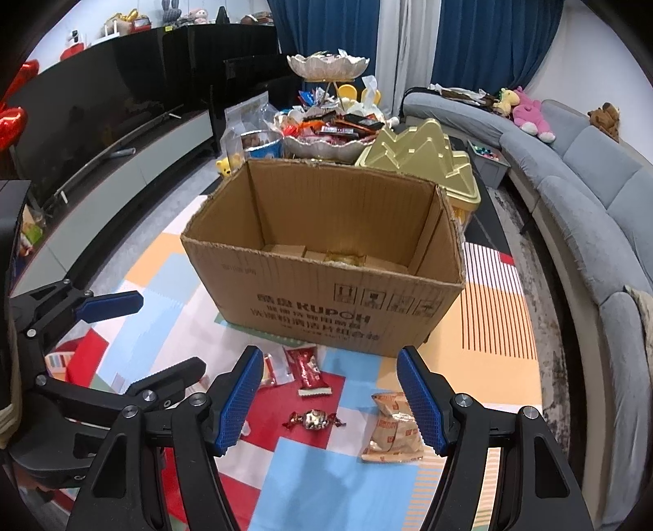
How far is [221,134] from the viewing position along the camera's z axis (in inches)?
59.15

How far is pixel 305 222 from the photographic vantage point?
332 millimetres

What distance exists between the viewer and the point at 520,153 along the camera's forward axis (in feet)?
3.303

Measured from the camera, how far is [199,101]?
1267 mm

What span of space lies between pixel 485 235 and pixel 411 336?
0.348 meters

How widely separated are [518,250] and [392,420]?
1.233 meters

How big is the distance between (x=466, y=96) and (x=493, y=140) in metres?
0.464

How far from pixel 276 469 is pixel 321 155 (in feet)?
1.621

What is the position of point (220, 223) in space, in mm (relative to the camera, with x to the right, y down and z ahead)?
(-117, -61, 246)

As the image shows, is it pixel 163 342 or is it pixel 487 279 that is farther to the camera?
pixel 487 279

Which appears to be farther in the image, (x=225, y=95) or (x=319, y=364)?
(x=225, y=95)

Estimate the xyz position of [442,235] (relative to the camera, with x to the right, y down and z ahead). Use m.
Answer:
(0.111, -0.046, 0.230)

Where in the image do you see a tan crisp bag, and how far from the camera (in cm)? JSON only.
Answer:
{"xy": [394, 429], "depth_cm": 19.6}

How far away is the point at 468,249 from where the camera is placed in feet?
1.320

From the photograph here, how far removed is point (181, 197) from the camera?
1.247 m

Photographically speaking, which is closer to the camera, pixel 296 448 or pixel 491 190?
pixel 296 448

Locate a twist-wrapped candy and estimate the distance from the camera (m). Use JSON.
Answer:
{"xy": [312, 421], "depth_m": 0.222}

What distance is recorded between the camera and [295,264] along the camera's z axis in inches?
6.91

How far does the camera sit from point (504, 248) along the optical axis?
417 millimetres
